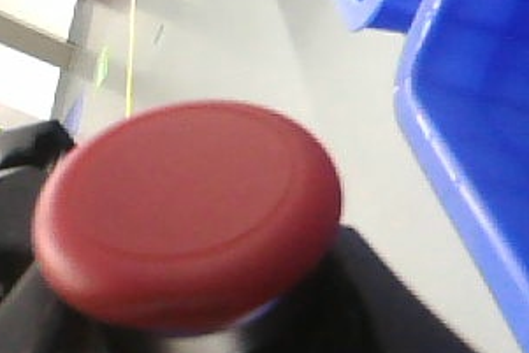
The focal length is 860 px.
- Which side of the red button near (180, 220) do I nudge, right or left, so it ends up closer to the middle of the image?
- left
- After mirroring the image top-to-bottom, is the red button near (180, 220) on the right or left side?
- left
